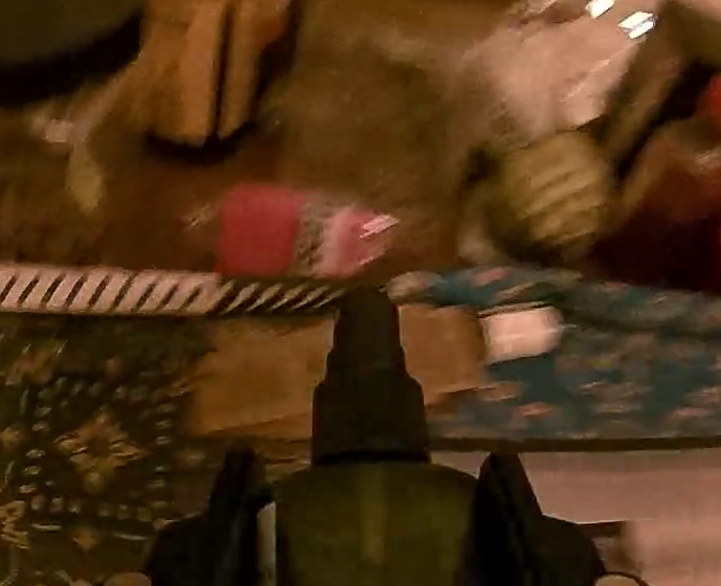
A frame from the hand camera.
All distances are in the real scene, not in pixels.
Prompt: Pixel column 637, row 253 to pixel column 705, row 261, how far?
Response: roughly 4.3 centimetres

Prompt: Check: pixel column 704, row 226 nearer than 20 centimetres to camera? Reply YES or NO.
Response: NO

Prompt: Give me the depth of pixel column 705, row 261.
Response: 34.7 centimetres, roughly.

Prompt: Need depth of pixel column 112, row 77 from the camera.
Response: 20.2 centimetres from the camera.

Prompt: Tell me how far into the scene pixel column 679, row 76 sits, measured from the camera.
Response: About 33.4 centimetres from the camera.

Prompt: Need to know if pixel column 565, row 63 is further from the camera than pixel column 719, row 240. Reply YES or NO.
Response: YES

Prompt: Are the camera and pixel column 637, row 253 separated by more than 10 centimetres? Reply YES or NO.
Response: YES

